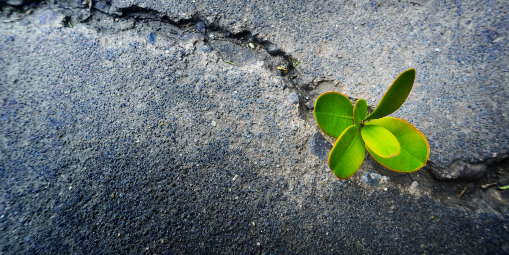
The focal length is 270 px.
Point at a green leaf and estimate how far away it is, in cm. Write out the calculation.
Pixel: (407, 144)
Endpoints: (383, 117), (419, 168)
Apparent size = sqrt((419 - 383)**2 + (168 - 117)**2) = 62 px
True size ~ 4.5 cm
Depth = focal length * true size / apparent size = 270 * 4.5 / 62 = 19.6 cm
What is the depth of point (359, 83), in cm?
24.7
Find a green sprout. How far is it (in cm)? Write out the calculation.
Pixel: (373, 132)
Endpoints: (316, 120), (427, 141)
Apparent size = sqrt((427 - 316)**2 + (141 - 120)**2) = 113 px
True size ~ 8.1 cm
Depth = focal length * true size / apparent size = 270 * 8.1 / 113 = 19.4 cm
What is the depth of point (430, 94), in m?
0.238
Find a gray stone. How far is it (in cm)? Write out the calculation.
Pixel: (459, 171)
Endpoints: (431, 171), (486, 170)
Apparent size = sqrt((486 - 431)**2 + (171 - 170)**2) = 55 px
True size ~ 4.7 cm
Depth = focal length * true size / apparent size = 270 * 4.7 / 55 = 23.1 cm
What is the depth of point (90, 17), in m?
0.263
